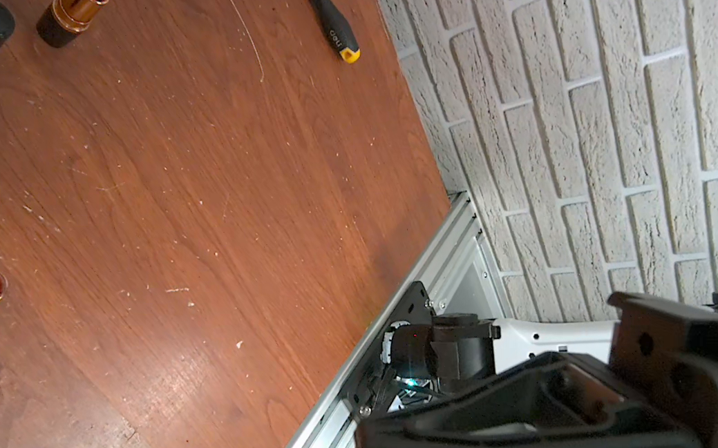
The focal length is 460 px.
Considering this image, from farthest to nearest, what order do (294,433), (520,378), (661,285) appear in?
(661,285) > (294,433) > (520,378)

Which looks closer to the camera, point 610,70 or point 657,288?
point 610,70

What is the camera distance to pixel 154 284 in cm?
36.8

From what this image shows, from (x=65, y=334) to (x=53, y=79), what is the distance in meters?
0.159

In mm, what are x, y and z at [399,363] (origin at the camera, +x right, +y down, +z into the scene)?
(49, 155, 529)

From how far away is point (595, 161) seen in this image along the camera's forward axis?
2.092 ft

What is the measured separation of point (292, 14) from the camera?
51.9cm

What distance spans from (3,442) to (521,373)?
1.017 ft

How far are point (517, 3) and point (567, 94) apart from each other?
0.416 ft

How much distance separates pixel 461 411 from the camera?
0.430 feet

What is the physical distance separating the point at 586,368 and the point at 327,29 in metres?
0.488

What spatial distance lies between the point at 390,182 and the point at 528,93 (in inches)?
9.04

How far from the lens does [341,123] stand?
1.830ft

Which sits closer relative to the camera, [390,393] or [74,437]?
[74,437]

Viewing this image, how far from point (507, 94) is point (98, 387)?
22.97 inches

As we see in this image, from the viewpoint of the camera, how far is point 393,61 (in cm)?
65.6

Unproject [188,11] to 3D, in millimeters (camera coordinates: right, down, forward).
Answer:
(-140, -164, 425)

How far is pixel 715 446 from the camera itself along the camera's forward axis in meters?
0.101

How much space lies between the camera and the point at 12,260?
30.5 centimetres

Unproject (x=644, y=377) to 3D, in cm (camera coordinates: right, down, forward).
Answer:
(8.8, 4.4, 13.1)

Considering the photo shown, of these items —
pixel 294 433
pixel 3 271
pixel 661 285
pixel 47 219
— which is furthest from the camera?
pixel 661 285

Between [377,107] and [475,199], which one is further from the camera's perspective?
[475,199]

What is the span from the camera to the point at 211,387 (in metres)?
0.387
